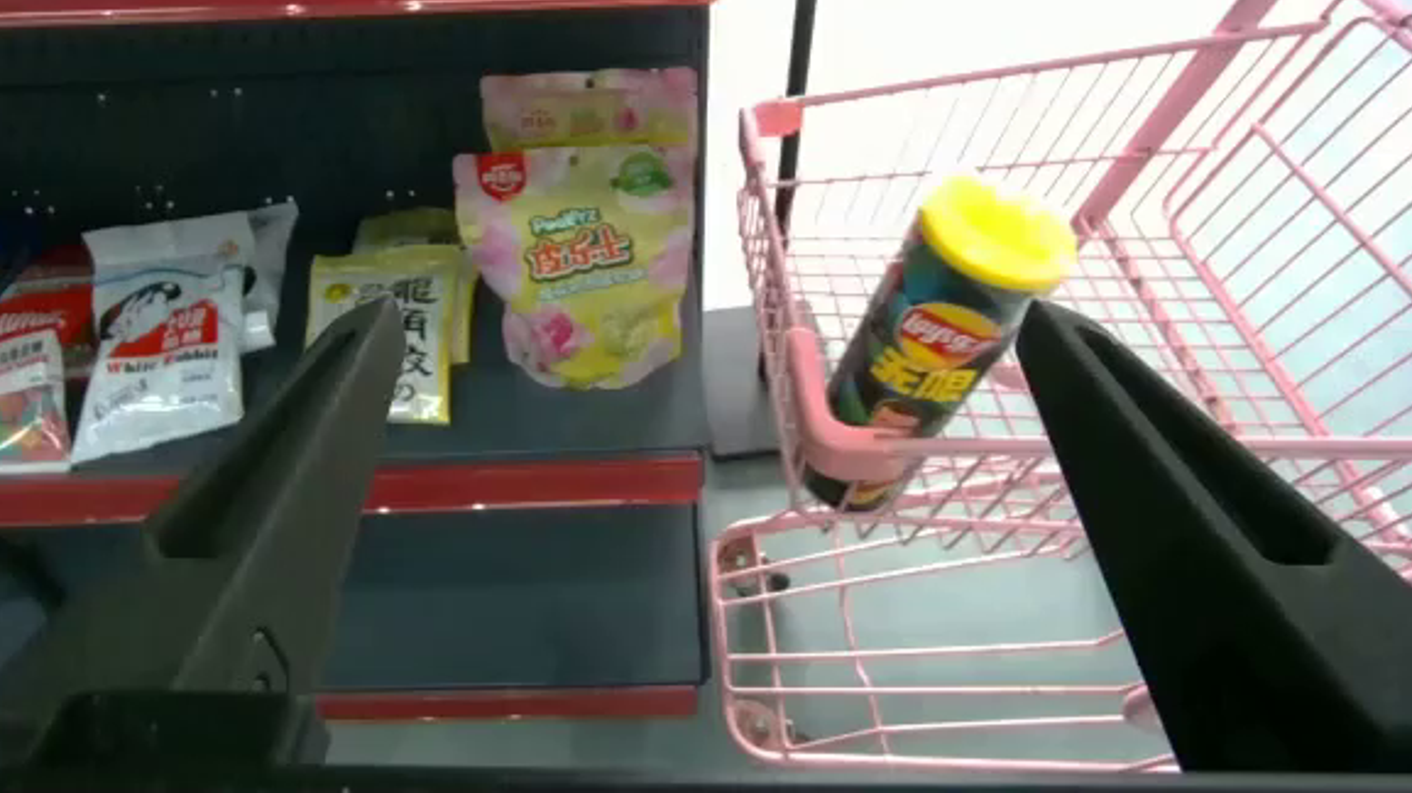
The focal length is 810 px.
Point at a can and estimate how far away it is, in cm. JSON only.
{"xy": [987, 253], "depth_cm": 33.2}
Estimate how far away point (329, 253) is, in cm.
78.4
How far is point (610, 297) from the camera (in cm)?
61.3
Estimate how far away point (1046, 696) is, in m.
1.019
